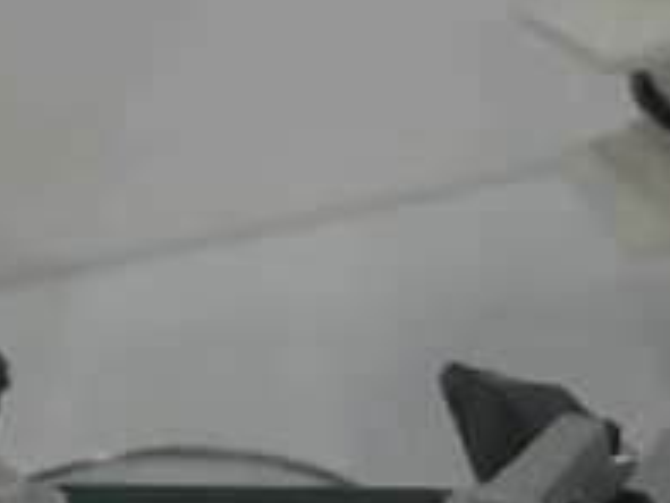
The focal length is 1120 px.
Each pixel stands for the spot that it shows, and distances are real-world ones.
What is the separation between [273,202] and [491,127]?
14.8 cm

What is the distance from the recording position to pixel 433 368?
1.871 ft

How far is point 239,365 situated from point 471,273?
14.1 centimetres

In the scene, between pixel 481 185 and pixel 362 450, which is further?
pixel 481 185

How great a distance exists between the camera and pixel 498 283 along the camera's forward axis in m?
0.634

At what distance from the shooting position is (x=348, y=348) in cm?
59.9

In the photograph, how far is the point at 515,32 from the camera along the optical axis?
0.708 m

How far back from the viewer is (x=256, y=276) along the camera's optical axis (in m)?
0.686

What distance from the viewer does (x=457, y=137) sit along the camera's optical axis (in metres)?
0.732

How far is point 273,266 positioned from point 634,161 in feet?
1.095

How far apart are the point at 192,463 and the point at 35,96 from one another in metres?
0.284

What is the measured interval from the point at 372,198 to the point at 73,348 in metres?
0.219

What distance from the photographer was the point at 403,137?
0.729 metres

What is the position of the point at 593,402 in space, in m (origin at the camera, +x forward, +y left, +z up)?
(0.526, -0.112, -0.065)

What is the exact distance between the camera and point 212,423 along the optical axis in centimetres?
56.1

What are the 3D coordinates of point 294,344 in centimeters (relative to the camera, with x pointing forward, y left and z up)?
(61.2, 2.4, -4.9)

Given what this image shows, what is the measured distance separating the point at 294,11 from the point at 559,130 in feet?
0.615

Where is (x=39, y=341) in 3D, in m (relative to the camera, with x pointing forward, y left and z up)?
(0.667, 0.178, -0.054)

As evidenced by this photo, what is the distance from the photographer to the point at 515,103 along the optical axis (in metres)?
0.726
